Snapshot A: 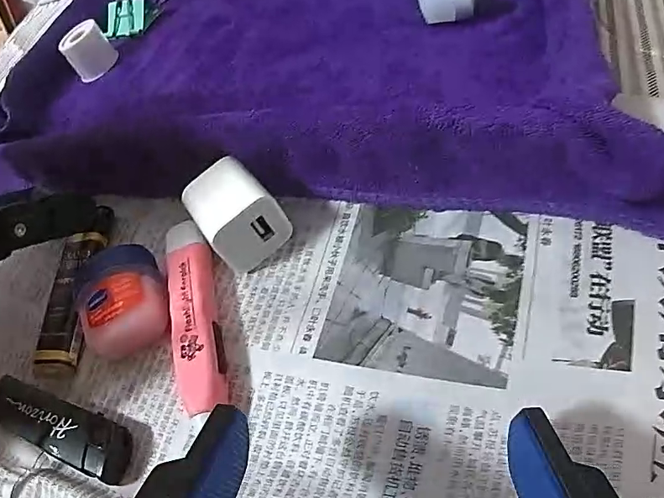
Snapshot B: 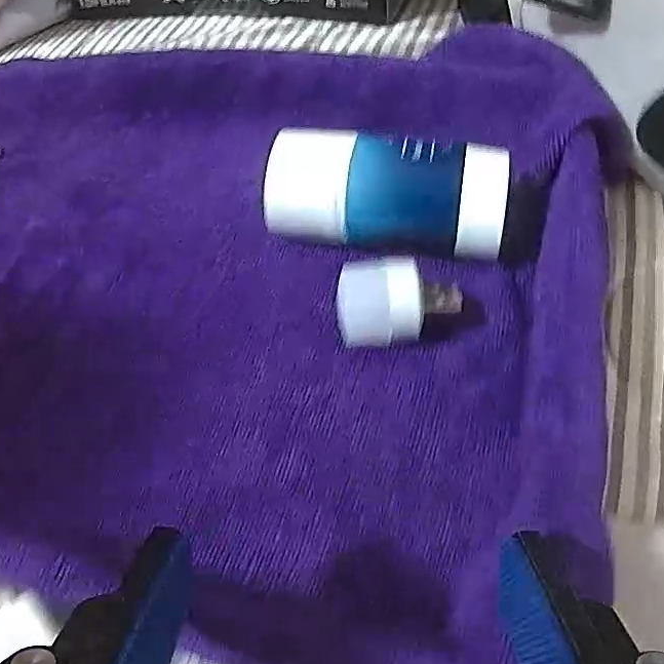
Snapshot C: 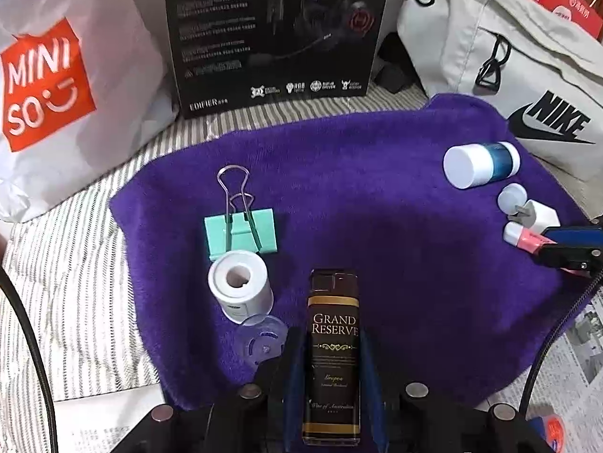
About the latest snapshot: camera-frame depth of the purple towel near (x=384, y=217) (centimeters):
19.7
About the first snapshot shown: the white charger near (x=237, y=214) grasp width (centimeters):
2.6
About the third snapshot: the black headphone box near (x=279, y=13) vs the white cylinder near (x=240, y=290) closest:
white cylinder
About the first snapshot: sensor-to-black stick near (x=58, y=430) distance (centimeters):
15.0
